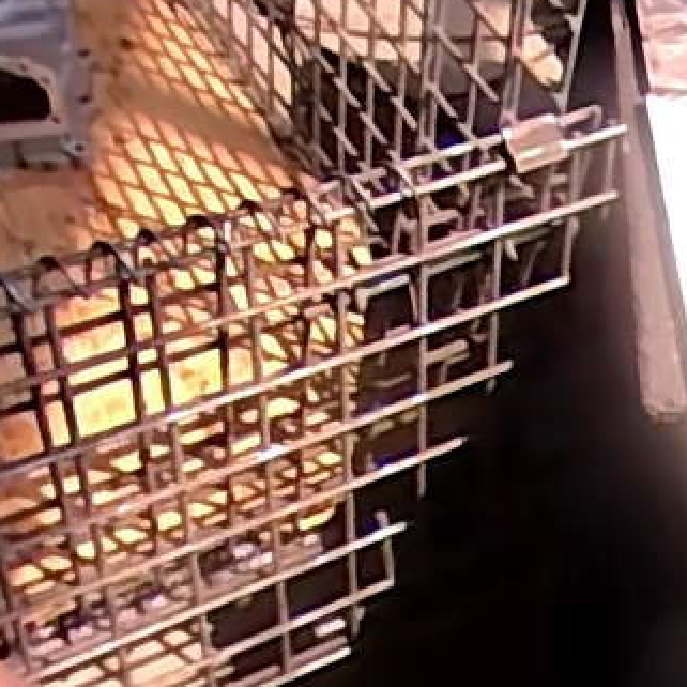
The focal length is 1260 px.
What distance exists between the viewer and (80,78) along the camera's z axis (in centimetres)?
125.2

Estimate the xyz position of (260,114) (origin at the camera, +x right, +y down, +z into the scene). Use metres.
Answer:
(-0.083, -0.229, 1.268)

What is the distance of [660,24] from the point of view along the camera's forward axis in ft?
2.90

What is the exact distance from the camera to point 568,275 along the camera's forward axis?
804 millimetres

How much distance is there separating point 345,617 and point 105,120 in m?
0.57

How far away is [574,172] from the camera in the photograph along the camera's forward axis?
2.491ft

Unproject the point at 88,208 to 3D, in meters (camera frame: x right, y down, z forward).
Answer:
(-0.232, -0.124, 1.178)

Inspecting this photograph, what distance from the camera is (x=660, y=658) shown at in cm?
97.8

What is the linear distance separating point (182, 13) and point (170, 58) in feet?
0.18

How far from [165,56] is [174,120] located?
11.4cm

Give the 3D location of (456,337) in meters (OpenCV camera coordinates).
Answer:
(0.073, -0.004, 0.804)

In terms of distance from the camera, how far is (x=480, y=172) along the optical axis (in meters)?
0.71

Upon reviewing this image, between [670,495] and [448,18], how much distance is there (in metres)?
0.39

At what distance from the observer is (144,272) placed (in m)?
0.65

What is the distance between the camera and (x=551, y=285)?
79.6cm

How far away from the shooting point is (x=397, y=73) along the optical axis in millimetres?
986

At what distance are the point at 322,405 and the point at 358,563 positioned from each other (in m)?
0.13

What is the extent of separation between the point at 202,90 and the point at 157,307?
0.67 metres
